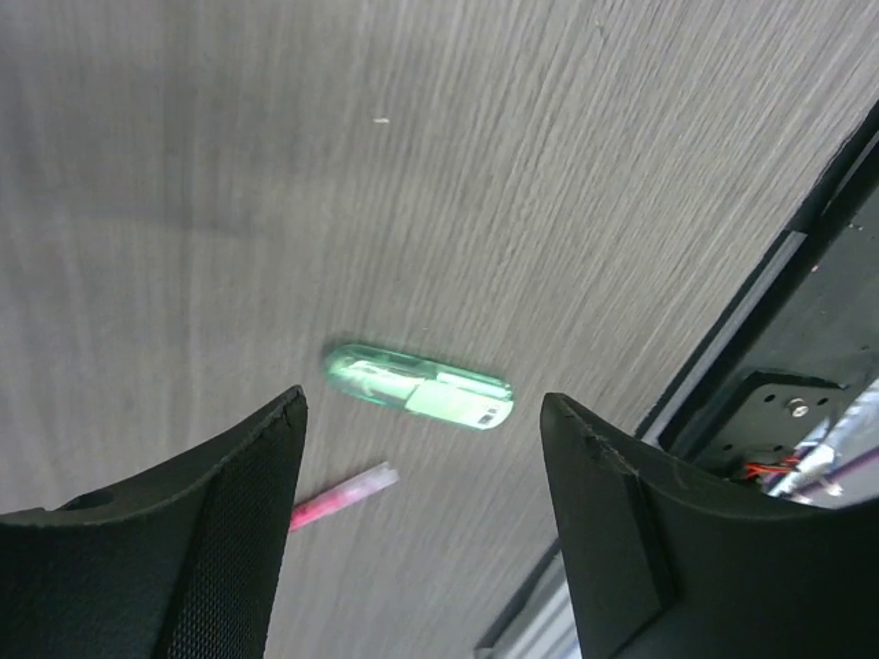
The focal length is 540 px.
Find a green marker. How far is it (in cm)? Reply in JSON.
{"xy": [416, 385], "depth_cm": 21.8}
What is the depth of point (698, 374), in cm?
28.0
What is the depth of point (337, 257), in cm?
18.7
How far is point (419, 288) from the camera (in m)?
0.203
